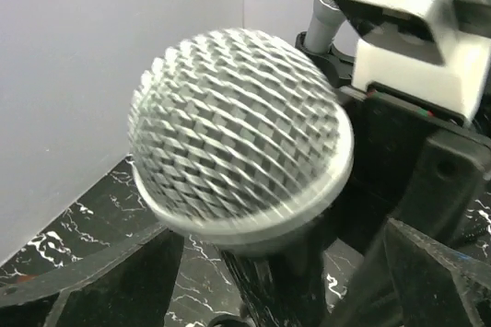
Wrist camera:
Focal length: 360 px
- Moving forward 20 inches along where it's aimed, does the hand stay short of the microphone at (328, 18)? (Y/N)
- N
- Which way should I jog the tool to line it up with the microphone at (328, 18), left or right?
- Right
